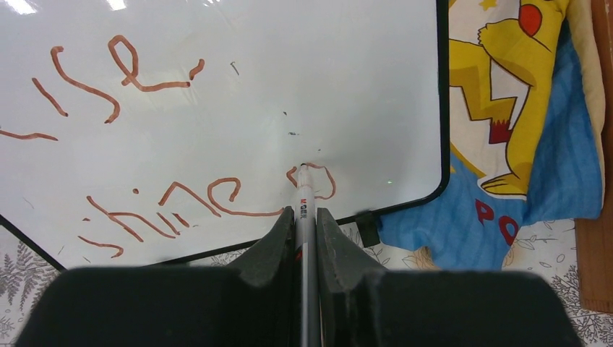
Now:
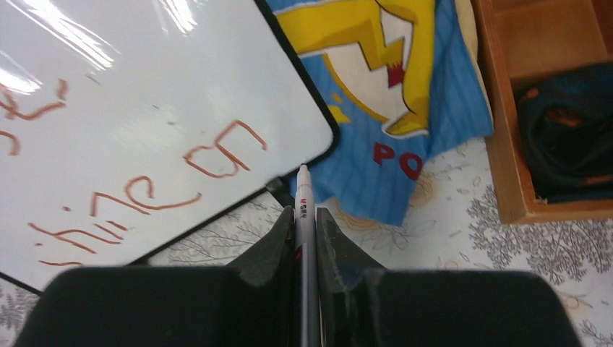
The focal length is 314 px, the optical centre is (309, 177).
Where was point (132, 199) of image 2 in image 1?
[210, 198]
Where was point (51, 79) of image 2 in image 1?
[192, 57]
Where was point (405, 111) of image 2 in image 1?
[507, 172]
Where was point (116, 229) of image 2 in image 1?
[177, 223]
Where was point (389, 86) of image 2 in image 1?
[491, 141]
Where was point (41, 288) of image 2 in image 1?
[67, 266]
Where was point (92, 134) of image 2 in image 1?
[202, 122]
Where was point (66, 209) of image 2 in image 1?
[136, 191]
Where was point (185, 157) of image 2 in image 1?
[287, 170]
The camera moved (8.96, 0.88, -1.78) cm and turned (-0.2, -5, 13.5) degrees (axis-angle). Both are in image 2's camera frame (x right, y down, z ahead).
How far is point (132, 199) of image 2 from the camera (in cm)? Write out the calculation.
In image 1: (210, 198)
Lens distortion: small
Without the rotation = (210, 198) rotated by (0.2, 5, -13.5) degrees = (246, 215)
Shift in x = 246 - 132 = 114 px
Pixels from centre = 246 - 309 = -63 px
Depth = (focal length * move right - pixels from centre * move ahead) / shift = (314 * 8.96 - (-63) * (-1.78)) / 114 = (2813.44 - 112.14) / 114 = 2701.3 / 114 = 23.7 cm
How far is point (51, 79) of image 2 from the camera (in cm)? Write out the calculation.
In image 1: (192, 57)
Lens distortion: small
Without the rotation = (192, 57) rotated by (0.2, 5, -13.5) degrees = (198, 86)
Shift in x = 198 - 51 = 147 px
Pixels from centre = 198 - 309 = -111 px
Depth = (focal length * move right - pixels from centre * move ahead) / shift = (314 * 8.96 - (-111) * (-1.78)) / 147 = (2813.44 - 197.58) / 147 = 2615.86 / 147 = 17.8 cm
